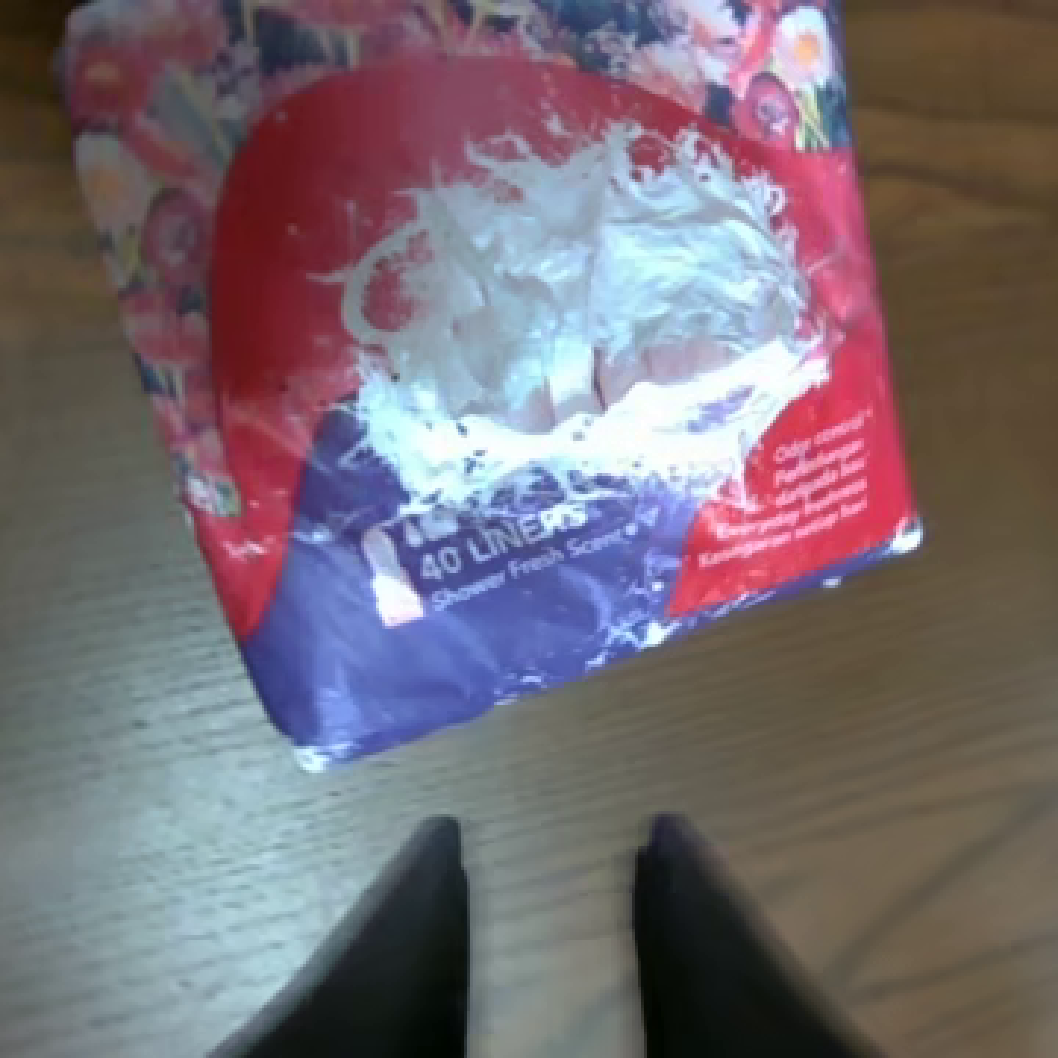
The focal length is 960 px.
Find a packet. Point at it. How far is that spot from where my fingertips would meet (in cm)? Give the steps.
Where the fingertips would meet: at (539, 868), depth ~ 9.5 cm
Packet: at (477, 218), depth ~ 13.5 cm
Forward = object depth - fingertip depth = 13.5 - 9.5 = 4.0 cm
Right of the fingertips ~ -0.9 cm
Down from the fingertips ~ -7.8 cm
Distance = sqrt(forward**2 + right**2 + down**2) = sqrt(4.0**2 + (-0.9)**2 + (-7.8)**2) = 8.8 cm
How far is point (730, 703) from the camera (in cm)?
25.6
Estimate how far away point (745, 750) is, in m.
0.26
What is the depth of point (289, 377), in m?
0.14
